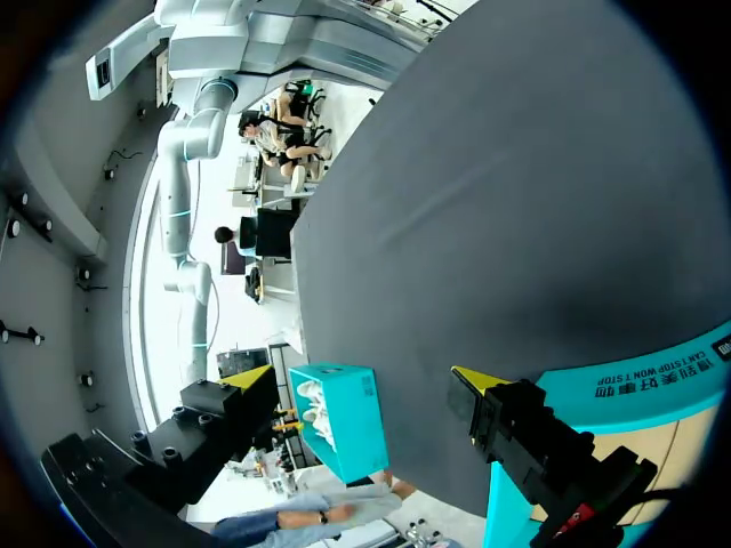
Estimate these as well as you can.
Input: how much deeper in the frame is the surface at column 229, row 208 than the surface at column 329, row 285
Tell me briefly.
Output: By about 2.38 metres.
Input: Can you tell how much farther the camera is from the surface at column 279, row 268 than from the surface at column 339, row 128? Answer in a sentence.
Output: It's 0.75 metres farther away.
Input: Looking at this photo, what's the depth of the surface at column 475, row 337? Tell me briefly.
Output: Close to 0.33 metres.
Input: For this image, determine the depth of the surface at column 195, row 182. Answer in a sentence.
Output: It's 2.92 metres away.
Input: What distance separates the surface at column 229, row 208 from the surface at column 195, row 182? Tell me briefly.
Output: Estimated: 0.80 metres.
